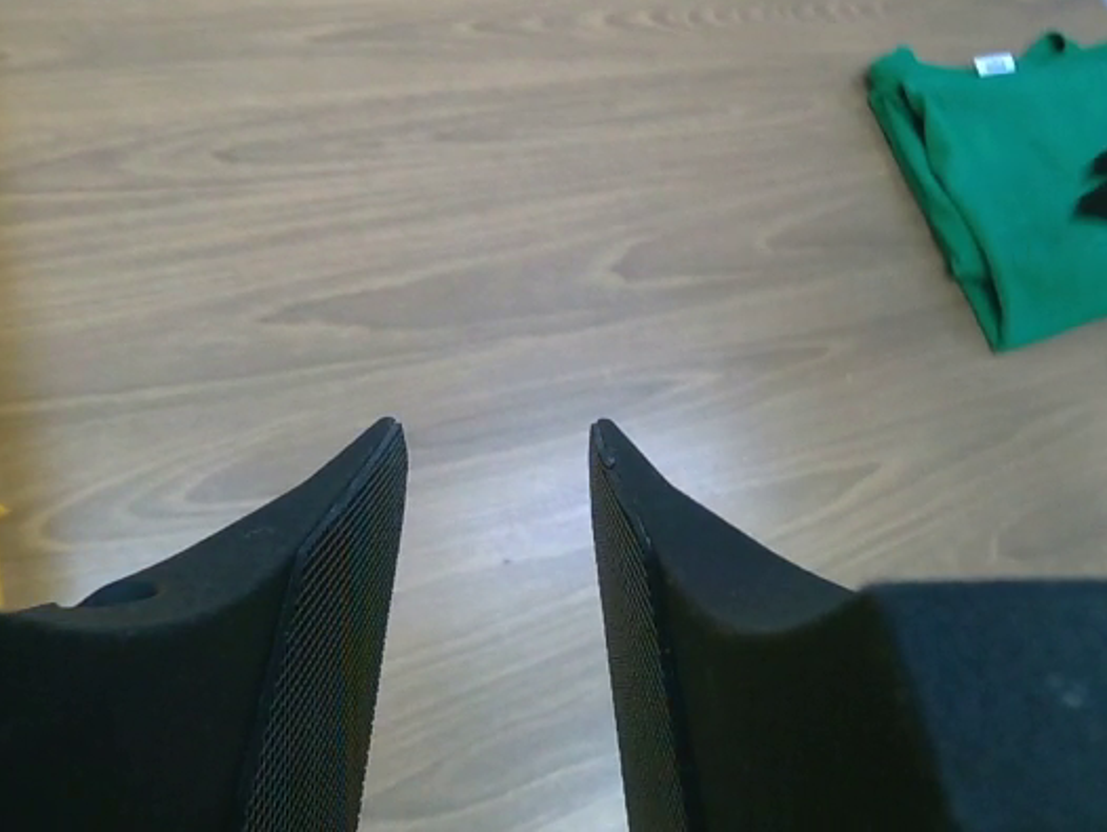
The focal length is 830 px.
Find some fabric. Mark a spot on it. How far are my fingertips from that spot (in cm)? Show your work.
Where the fingertips would meet: at (495, 428), depth ≈ 14.9 cm
Fabric: at (996, 152), depth ≈ 57.8 cm
Forward = object depth - fingertip depth = 57.8 - 14.9 = 42.9 cm
Right of the fingertips ≈ 33.7 cm
Down from the fingertips ≈ -14.8 cm
Distance = √(forward² + right² + down²) = √(42.9² + 33.7² + (-14.8)²) = 56.5 cm
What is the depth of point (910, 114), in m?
0.57
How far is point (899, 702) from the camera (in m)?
0.03
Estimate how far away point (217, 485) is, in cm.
36.5
